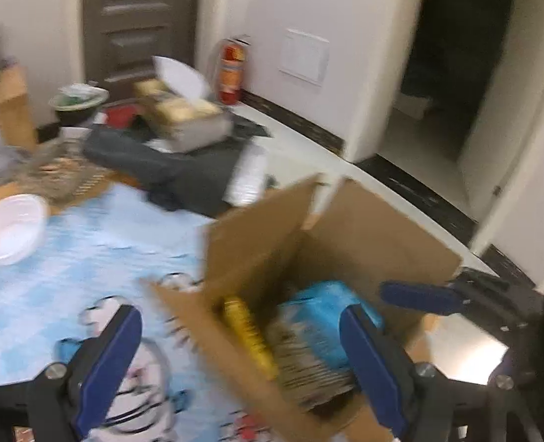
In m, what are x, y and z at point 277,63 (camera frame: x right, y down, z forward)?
(0.055, -0.986, 1.729)

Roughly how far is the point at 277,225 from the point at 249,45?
76.64 inches

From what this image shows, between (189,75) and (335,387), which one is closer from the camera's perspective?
(335,387)

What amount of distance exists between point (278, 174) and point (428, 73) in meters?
1.928

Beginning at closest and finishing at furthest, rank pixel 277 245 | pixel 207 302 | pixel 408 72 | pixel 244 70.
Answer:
pixel 207 302, pixel 277 245, pixel 244 70, pixel 408 72

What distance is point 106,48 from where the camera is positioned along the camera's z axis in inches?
58.53

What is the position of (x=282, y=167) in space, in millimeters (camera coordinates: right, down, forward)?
(56, -271, 1536)

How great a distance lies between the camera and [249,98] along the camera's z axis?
202.5 centimetres

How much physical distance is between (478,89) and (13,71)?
3157 millimetres

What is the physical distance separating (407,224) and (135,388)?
1.046ft

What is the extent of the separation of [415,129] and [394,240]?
8.337 feet

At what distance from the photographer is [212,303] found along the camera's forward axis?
25.8 centimetres

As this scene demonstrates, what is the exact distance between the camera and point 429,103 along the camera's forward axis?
2.416m

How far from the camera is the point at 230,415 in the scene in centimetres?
25.8

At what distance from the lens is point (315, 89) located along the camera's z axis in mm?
1637

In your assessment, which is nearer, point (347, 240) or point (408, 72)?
point (347, 240)

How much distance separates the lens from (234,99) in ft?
6.614

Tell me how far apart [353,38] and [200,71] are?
3.930 feet

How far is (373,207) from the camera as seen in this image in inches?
11.36

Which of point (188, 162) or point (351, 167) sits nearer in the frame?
point (188, 162)

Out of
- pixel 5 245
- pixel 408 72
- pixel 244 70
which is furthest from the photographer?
pixel 408 72

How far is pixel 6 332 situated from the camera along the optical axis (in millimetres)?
246

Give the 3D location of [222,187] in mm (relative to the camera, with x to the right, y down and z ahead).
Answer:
(-72, -49, 438)
